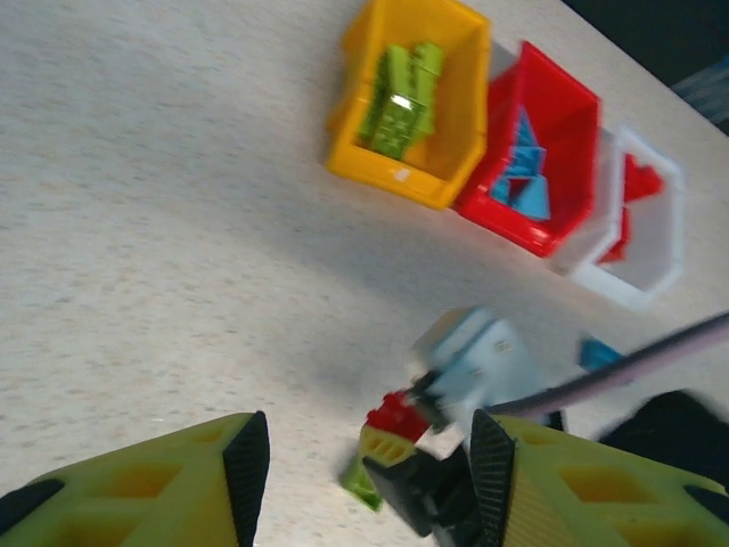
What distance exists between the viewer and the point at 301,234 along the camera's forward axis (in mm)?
373

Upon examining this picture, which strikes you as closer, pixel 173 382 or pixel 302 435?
pixel 173 382

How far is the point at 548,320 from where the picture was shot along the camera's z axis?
0.492 meters

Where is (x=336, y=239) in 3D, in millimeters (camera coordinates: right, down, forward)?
(-24, -29, 387)

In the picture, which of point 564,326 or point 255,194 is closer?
point 255,194

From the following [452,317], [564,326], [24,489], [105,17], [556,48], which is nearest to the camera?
[24,489]

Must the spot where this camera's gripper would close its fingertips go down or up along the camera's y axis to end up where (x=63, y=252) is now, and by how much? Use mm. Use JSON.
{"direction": "up", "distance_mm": 48}

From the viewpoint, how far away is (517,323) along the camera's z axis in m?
0.469

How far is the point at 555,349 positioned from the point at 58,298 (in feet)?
1.519

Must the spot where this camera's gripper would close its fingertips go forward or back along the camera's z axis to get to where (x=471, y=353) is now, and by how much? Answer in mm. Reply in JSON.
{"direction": "forward", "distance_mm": 104}

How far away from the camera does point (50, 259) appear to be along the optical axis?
28.8cm

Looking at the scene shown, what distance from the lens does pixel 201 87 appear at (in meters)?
0.354

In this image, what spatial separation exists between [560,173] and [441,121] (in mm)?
152

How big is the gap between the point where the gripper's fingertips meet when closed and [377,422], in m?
0.205

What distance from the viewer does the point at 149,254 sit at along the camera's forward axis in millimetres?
316

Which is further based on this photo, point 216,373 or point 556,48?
point 556,48

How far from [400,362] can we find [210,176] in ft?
0.734

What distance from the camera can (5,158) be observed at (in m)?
0.286

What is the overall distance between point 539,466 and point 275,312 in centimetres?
30.1

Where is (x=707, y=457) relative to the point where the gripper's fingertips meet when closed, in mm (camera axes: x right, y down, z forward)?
(98, 19, 34)

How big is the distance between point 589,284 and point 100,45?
502 millimetres

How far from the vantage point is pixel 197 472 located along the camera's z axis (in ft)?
0.212

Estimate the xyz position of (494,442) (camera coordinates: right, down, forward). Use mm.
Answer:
(23, 30, 78)

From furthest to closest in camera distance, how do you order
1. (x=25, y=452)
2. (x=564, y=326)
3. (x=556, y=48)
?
(x=556, y=48) → (x=564, y=326) → (x=25, y=452)

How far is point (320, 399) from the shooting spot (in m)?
0.356

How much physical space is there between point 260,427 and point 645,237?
1.895 ft

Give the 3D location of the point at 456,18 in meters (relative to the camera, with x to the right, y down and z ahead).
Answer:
(0.084, -0.233, 0.403)
